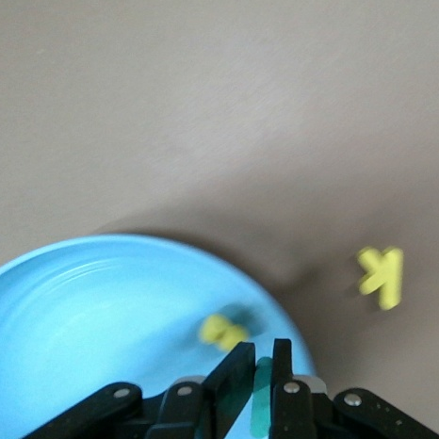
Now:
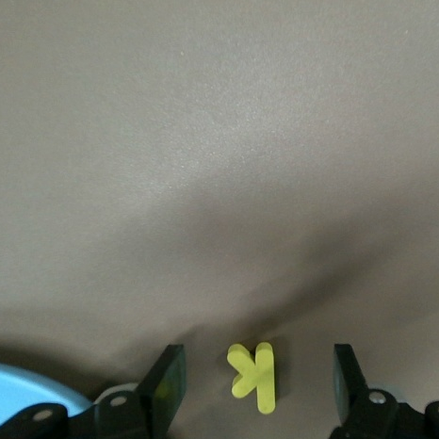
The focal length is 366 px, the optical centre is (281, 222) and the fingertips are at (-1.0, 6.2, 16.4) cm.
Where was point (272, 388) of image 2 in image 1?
[395, 287]
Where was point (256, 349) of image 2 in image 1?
[383, 252]
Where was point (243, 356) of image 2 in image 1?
[373, 257]
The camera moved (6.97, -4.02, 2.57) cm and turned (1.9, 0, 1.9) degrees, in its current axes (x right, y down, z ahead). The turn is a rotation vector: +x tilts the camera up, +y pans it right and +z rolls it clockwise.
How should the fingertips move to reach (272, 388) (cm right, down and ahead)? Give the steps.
Same point in image 1: (395, 287)
Lens distortion: small
Corrected for the turn = (395, 287) rotated by (-1.9, 0, -1.9) degrees = (398, 296)
Parallax in x = 398 - 272 = 126 px
Pixels from centre = 398 - 281 = 117 px
Depth = (focal length * move right - pixels from centre * move ahead) / parallax = (366 * 6.97 - 117 * 2.57) / 126 = (2551.02 - 300.69) / 126 = 2250.33 / 126 = 17.9 cm
Right of the camera = (x - centre x) * depth / focal length = (272 - 281) * 17.9 / 366 = -0.4 cm
Down from the camera = (y - centre y) * depth / focal length = (388 - 222) * 17.9 / 366 = 8.1 cm
From the fingertips = (right, down, depth) - fingertips = (-0.4, 8.1, 17.9) - (-1.0, 6.2, 16.4) = (0.6, 1.9, 1.5) cm
Would closing now pinch that exact spot? no
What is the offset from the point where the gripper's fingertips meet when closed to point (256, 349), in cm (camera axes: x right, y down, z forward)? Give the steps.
Same point in image 1: (383, 252)
Lens distortion: small
Corrected for the turn = (383, 252) rotated by (-1.9, 0, -1.9) degrees = (384, 261)
Parallax in x = 384 - 256 = 128 px
Pixels from centre = 384 - 281 = 103 px
Depth = (focal length * move right - pixels from centre * move ahead) / parallax = (366 * 6.97 - 103 * 2.57) / 128 = (2551.02 - 264.71) / 128 = 2286.31 / 128 = 17.9 cm
Right of the camera = (x - centre x) * depth / focal length = (256 - 281) * 17.9 / 366 = -1.2 cm
Down from the camera = (y - centre y) * depth / focal length = (349 - 222) * 17.9 / 366 = 6.2 cm
From the fingertips = (right, down, depth) - fingertips = (-1.2, 6.2, 17.9) - (-1.0, 6.2, 16.4) = (-0.2, 0.0, 1.5) cm
Would closing now pinch that exact spot? maybe
